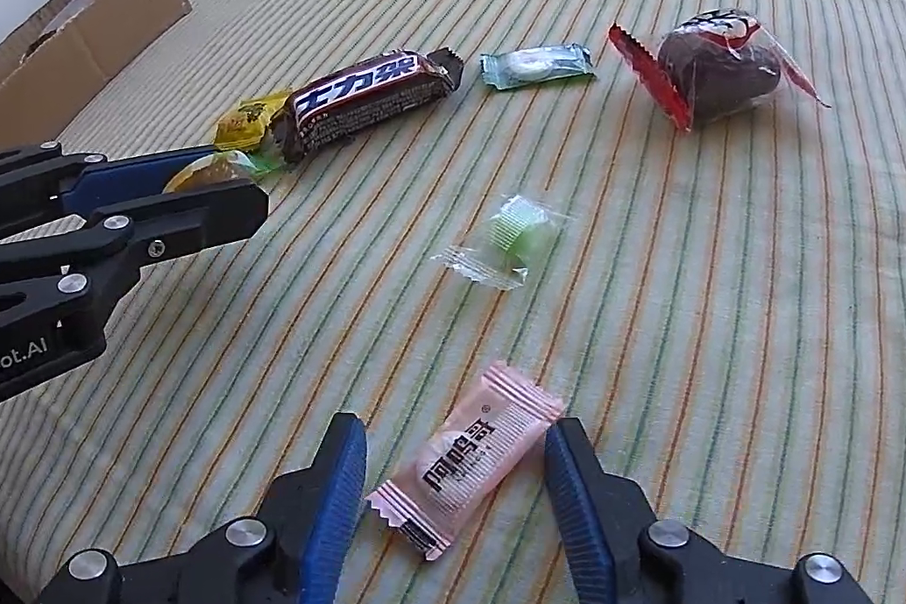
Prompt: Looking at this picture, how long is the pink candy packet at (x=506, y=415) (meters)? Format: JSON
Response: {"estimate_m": 0.049}

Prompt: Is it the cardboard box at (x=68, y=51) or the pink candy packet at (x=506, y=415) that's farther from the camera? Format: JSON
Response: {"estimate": "cardboard box"}

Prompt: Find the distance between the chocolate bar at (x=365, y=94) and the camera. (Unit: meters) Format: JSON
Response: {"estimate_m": 0.195}

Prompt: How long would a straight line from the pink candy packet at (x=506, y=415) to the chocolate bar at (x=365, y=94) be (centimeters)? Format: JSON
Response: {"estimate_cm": 13.3}

